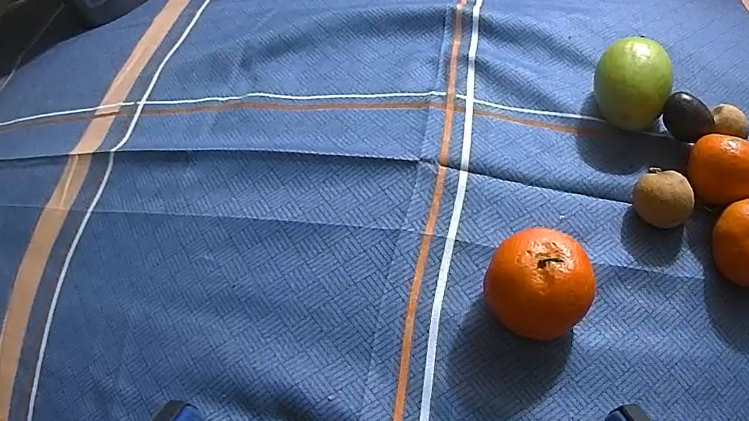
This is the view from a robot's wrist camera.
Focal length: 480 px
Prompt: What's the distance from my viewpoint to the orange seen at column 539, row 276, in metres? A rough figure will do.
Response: 0.16m

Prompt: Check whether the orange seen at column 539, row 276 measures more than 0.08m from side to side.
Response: No

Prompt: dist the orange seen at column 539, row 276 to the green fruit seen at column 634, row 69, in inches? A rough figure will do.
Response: 5in

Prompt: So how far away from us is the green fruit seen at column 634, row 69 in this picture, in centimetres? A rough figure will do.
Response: 19cm

